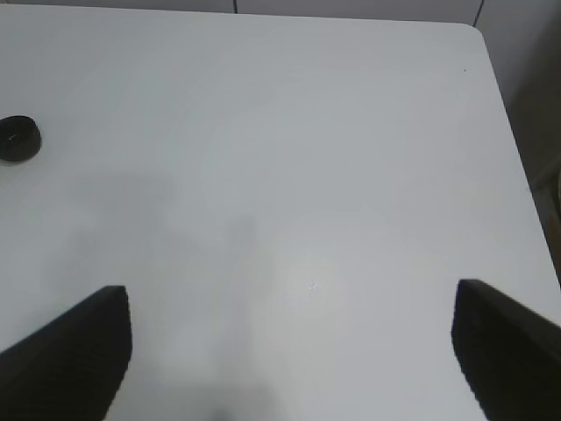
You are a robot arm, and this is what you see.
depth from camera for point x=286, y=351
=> 391mm
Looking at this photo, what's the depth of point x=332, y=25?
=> 720mm
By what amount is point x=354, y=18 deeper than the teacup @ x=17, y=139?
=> 264mm
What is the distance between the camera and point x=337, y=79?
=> 633mm
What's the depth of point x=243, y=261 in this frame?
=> 441mm
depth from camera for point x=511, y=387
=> 94mm
